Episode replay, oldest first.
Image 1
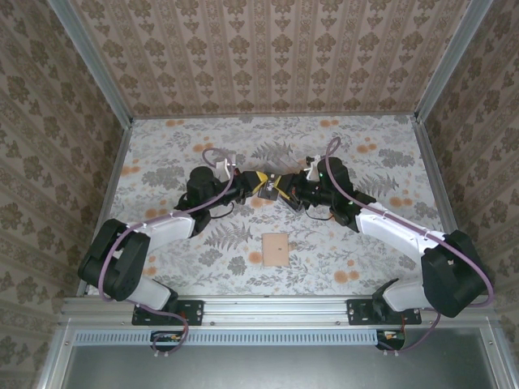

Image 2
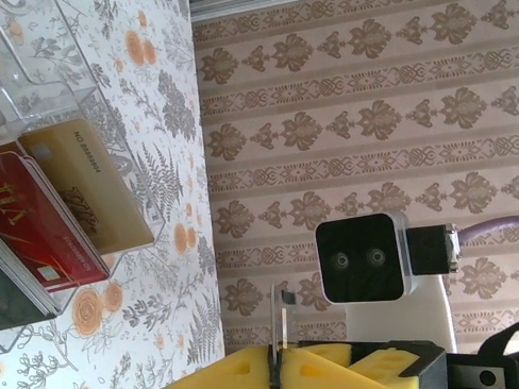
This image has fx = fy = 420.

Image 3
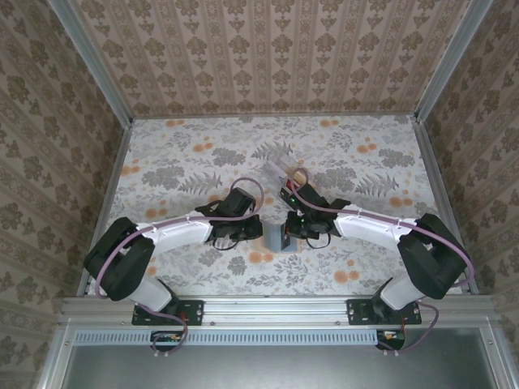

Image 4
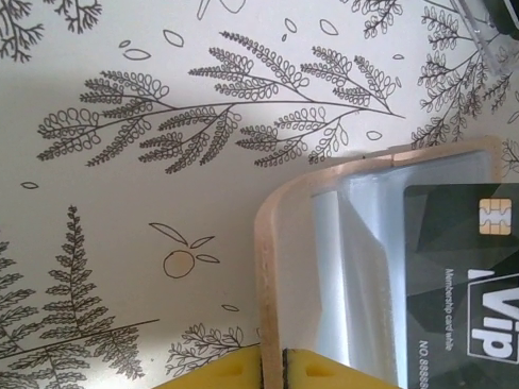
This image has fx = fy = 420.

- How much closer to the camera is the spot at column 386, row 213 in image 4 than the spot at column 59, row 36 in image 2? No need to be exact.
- 22 cm
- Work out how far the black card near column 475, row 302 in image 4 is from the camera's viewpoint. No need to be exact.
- 13 cm
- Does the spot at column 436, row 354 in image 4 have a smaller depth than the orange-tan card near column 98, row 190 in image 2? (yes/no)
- yes
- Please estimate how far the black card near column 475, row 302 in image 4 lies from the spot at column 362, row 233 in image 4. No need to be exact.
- 4 cm
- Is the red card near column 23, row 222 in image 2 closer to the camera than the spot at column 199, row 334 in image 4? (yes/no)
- no
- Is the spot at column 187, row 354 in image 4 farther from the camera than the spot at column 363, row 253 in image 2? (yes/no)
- no
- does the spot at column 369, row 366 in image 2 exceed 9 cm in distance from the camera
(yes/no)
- yes
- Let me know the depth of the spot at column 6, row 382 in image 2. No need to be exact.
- 25 cm
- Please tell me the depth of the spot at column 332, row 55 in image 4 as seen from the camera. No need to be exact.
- 13 cm
